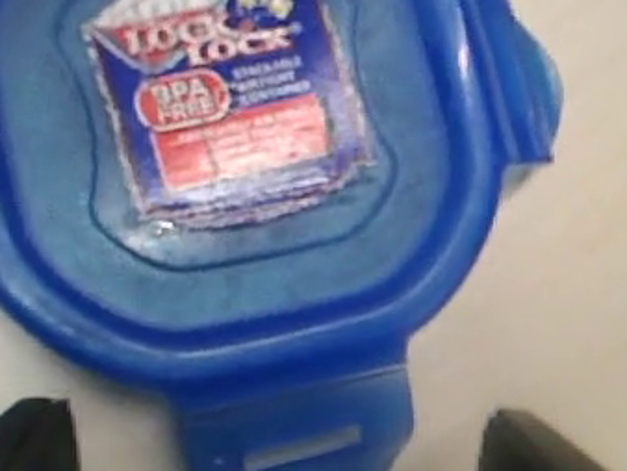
As far as I can tell, the spot at [0, 184] is 11.9 centimetres from the camera.
The depth of the spot at [23, 436] is 10.0 centimetres.
In this image, the depth of the spot at [336, 358] is roughly 12.7 centimetres.
The estimated depth of the spot at [327, 334] from the camera is 12.5 centimetres.
